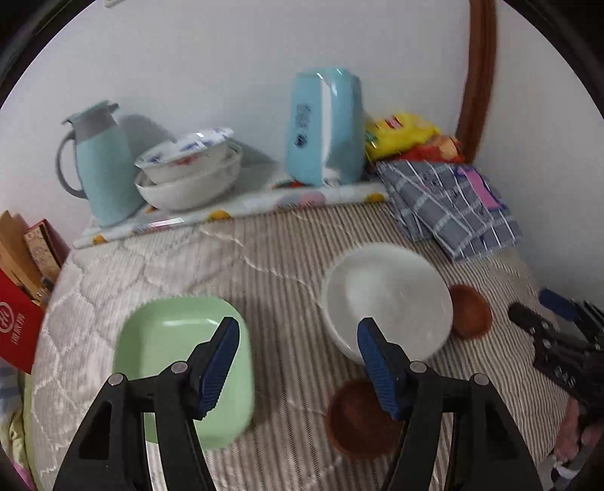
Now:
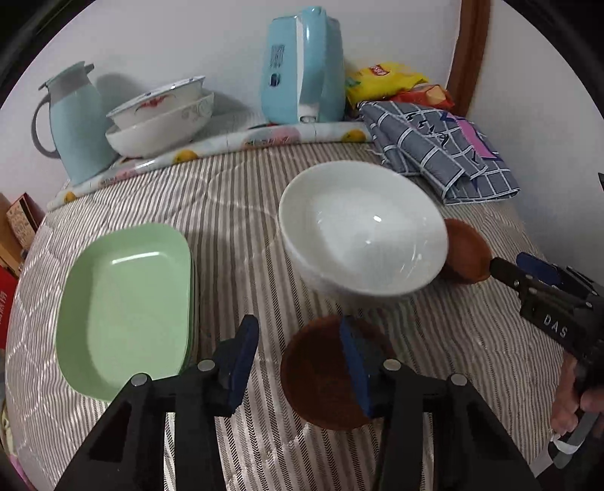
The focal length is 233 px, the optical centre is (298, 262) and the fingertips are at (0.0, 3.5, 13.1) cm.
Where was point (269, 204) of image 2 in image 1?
[303, 273]
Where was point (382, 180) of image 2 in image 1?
[403, 260]
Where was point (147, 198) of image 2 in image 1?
[184, 256]
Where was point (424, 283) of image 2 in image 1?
[434, 351]
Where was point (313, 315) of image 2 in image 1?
[345, 377]
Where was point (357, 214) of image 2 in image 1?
[382, 288]
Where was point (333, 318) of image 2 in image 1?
[363, 380]
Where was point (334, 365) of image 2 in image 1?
[368, 407]
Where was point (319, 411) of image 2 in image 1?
[352, 446]
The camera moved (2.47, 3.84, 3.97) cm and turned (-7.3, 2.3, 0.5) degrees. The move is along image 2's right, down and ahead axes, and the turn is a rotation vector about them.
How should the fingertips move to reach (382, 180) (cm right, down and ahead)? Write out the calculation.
In image 1: (403, 260)
Lens distortion: too large to triangulate
Estimated depth ≈ 18.0 cm
Right of the camera ≈ 7.1 cm
Down from the camera ≈ -7.0 cm
Offset = (right, down, depth) - fingertips = (7.1, -7.0, 18.0) - (0.0, 3.5, 13.1) = (7.1, -10.5, 4.9) cm
Between the fingers? no
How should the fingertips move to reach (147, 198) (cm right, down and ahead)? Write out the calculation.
In image 1: (184, 256)
Lens distortion: too large to triangulate
Estimated depth ≈ 24.6 cm
Right of the camera ≈ -19.6 cm
Down from the camera ≈ -8.3 cm
Offset = (right, down, depth) - fingertips = (-19.6, -8.3, 24.6) - (0.0, 3.5, 13.1) = (-19.6, -11.8, 11.5) cm
Between the fingers? no
